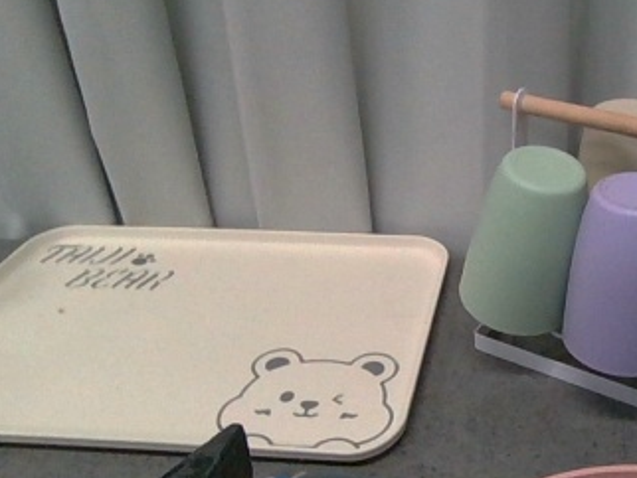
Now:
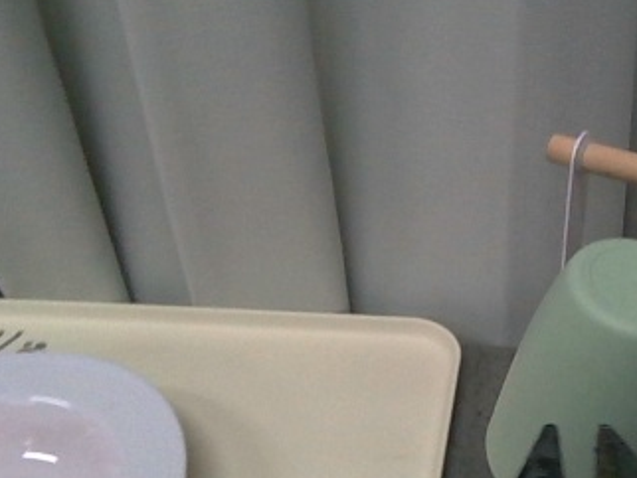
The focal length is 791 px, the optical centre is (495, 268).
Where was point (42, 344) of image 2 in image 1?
[151, 256]
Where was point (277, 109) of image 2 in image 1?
[325, 79]
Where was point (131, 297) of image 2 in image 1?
[214, 222]
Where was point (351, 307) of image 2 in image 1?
[373, 227]
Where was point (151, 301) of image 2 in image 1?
[228, 225]
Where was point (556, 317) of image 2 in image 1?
[497, 187]
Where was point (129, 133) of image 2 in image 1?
[221, 98]
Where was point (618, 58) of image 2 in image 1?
[555, 44]
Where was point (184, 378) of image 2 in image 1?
[254, 273]
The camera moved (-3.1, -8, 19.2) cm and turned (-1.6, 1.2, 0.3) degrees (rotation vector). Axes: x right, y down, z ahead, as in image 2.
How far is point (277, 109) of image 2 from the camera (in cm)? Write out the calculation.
Match in image 1: (325, 79)
Lens distortion: small
With the camera's turn undone = (325, 79) rotated by (1.6, -1.2, -0.3) degrees = (305, 55)
Disparity in y = 55 - 109 = -54 px
Pixels from centre = 55 - 268 = -213 px
Depth = (focal length · move down - pixels from centre · move ahead) / disparity = (791 · (-8) - (-213) · 19.2) / (-54) = (-6328 - (-4089.6)) / (-54) = -2238.4 / (-54) = 41.5 cm
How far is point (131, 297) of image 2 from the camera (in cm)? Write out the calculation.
Match in image 1: (214, 222)
Lens distortion: small
With the camera's turn undone = (214, 222) rotated by (1.6, -1.2, -0.3) degrees = (194, 201)
Disparity in y = 201 - 297 = -96 px
Pixels from centre = 201 - 268 = -67 px
Depth = (focal length · move down - pixels from centre · move ahead) / disparity = (791 · (-8) - (-67) · 19.2) / (-96) = (-6328 - (-1286.4)) / (-96) = -5041.6 / (-96) = 52.5 cm
